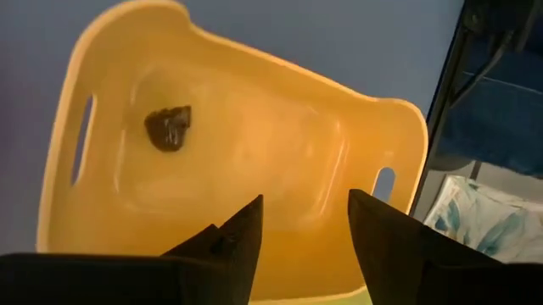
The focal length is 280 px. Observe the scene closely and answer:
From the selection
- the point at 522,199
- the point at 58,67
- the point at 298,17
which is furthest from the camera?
the point at 522,199

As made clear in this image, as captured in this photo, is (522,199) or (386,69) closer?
(386,69)

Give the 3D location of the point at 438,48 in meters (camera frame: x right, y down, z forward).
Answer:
(0.132, -0.086, 0.219)

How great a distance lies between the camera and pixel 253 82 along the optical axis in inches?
6.01

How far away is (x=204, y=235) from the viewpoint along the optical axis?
0.069 metres

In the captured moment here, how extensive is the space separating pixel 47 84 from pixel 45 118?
0.015m

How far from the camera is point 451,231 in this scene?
176.1 cm

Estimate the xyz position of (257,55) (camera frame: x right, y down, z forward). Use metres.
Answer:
(-0.007, -0.044, 0.120)

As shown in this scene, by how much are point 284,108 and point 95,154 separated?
0.333 feet

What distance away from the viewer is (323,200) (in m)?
0.192

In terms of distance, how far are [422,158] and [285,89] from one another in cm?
8.2

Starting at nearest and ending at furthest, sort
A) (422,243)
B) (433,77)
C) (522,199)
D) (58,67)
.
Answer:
1. (422,243)
2. (58,67)
3. (433,77)
4. (522,199)

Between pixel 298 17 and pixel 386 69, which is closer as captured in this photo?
pixel 298 17

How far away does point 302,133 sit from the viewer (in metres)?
0.178

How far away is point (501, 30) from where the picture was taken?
0.202m

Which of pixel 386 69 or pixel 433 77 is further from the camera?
pixel 433 77

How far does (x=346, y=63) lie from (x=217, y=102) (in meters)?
0.093

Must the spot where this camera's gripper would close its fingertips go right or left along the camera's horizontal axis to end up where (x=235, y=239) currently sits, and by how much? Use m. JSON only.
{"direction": "left", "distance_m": 0.019}

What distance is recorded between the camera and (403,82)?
0.211 m

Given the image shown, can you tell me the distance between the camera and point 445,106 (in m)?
0.235

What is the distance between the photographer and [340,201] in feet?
0.605

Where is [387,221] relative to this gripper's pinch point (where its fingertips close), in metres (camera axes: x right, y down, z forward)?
(0.022, 0.000, -0.032)

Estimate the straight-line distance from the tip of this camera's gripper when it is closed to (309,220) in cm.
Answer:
8.6

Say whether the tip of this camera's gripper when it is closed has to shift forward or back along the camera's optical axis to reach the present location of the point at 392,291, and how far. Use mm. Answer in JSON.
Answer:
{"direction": "back", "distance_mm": 37}

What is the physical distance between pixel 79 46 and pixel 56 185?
0.041m

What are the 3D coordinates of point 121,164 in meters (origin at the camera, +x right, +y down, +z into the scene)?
(-0.075, 0.005, 0.135)

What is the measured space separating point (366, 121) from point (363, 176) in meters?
0.035
